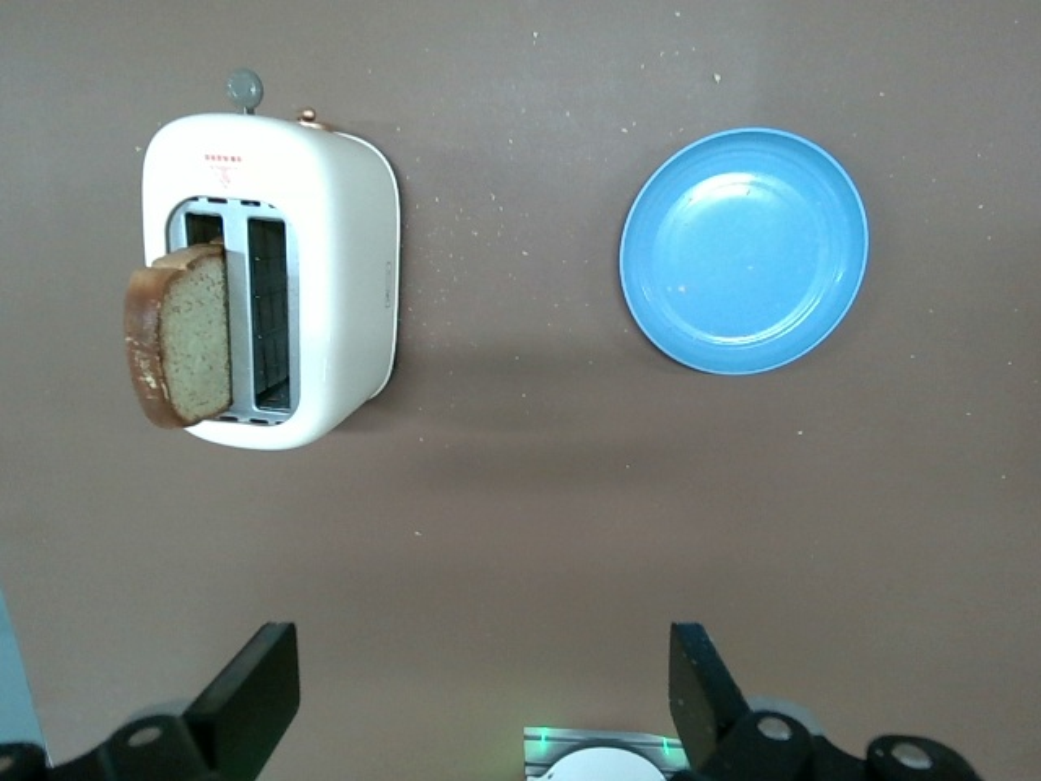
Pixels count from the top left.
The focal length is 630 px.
Is the breadth of the blue plate smaller than 10 cm? (Y/N) N
What's the depth of the cream toaster in this frame? Roughly is fine. 42 cm
what's the real distance the cream toaster @ (342, 277) to the blue plate @ (744, 249)
Roughly is fine. 33 cm
